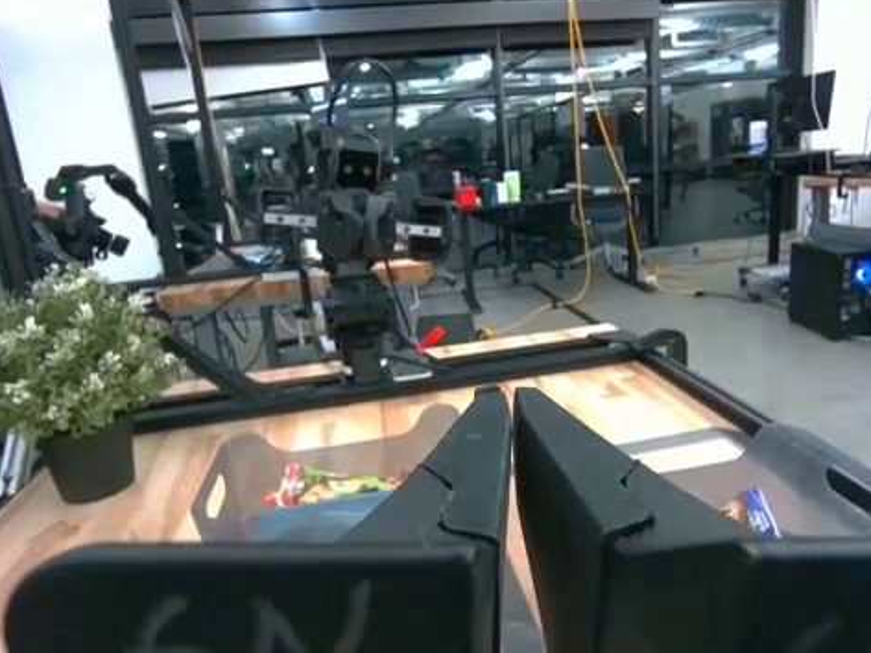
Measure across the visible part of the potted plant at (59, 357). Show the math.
Physical size: about 14.9 cm
Edge pixels: (20, 432), (102, 279)
Size in the image = sqrt((102 - 20)^2 + (432 - 279)^2) = 174 px
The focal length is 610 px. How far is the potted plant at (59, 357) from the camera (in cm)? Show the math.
Depth = focal length * physical size / size in the image = 610 * 14.9 / 174 = 52.2 cm
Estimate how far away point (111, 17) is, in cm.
227.1
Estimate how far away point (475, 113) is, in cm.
473.6
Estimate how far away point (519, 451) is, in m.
0.093
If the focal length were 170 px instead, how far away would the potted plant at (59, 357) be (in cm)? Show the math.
Depth = focal length * physical size / size in the image = 170 * 14.9 / 174 = 14.6 cm
